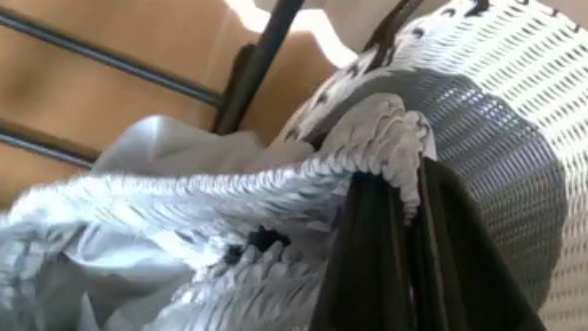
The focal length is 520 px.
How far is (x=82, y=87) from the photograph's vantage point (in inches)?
27.51

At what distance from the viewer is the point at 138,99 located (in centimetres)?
72.0

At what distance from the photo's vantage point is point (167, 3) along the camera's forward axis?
75.8cm

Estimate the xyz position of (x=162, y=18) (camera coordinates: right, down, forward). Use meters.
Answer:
(-0.176, -0.201, 0.752)

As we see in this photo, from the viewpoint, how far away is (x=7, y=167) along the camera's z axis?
66.8 cm

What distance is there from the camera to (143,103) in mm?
723

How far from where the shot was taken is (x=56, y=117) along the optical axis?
2.245 feet

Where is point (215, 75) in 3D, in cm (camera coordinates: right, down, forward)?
(-10.7, -12.6, 76.1)

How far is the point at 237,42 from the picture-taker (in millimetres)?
786

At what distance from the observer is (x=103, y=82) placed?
0.708m

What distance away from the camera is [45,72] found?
2.255 feet
